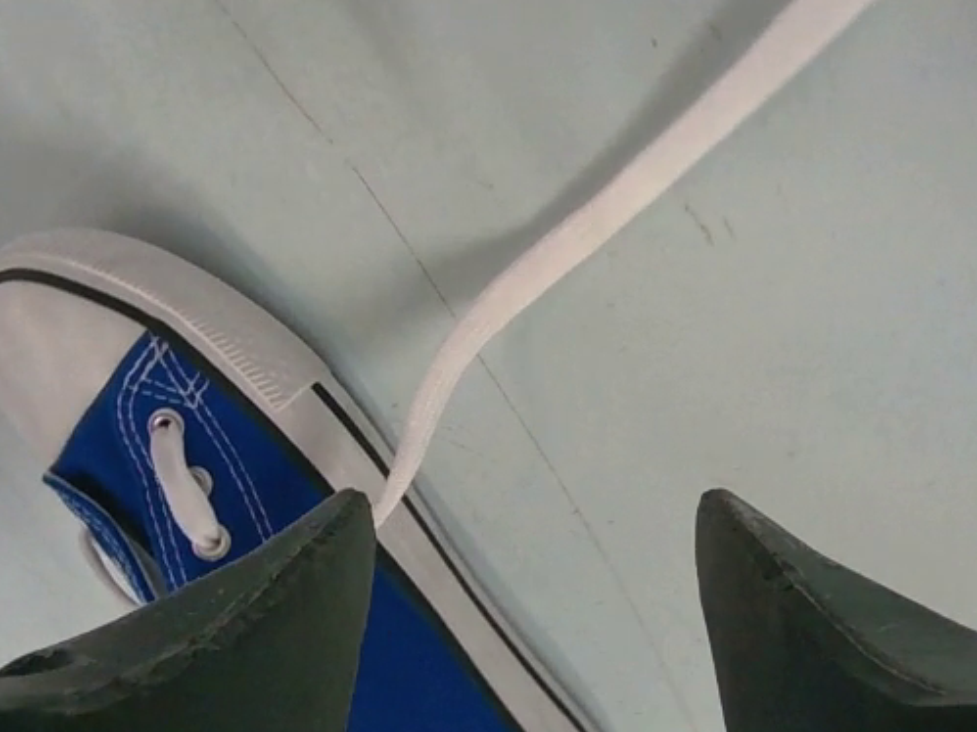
How far apart sideways are the gripper tips and the shoe @ column 196, row 431, and in what direction?
A: left: 8.8 cm
B: right: 8.8 cm
Answer:
A
How far is the shoe @ column 196, row 431 in front of your fingers, counting only the direction they point?
A: 5.5 cm
B: 3.3 cm
C: 9.4 cm
Answer:
A
